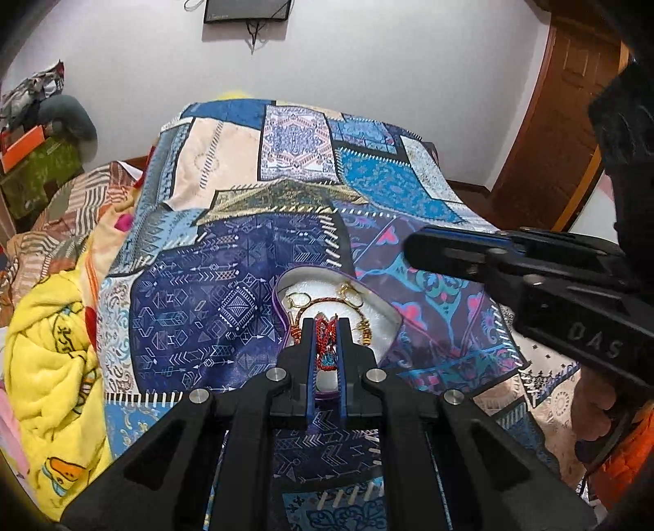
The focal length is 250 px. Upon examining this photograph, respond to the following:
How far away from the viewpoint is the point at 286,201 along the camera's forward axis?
0.309 m

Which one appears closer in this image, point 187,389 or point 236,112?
point 187,389

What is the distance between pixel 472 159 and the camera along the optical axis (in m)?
1.675

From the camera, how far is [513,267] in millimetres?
72

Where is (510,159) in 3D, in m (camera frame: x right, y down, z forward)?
(1.513, -0.861, 1.552)

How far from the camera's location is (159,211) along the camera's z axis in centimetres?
28.7

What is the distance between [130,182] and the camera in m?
0.586

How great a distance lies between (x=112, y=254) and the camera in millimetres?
263

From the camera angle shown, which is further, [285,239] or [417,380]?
[285,239]

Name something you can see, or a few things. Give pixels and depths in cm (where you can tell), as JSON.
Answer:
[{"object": "yellow blanket", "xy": [49, 360]}, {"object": "wooden door", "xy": [560, 123]}, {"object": "red braided bracelet", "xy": [327, 343]}, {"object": "patchwork bedspread", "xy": [229, 286], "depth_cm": 19.3}]

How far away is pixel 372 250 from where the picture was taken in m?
0.251

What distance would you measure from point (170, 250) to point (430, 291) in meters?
0.264

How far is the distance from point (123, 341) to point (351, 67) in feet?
4.768

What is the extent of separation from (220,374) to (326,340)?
0.295 ft

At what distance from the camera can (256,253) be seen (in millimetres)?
213

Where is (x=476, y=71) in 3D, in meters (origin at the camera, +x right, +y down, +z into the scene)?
(1.000, -1.293, 1.087)

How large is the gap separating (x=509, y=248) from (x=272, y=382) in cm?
10.7

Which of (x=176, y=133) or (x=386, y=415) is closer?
(x=386, y=415)
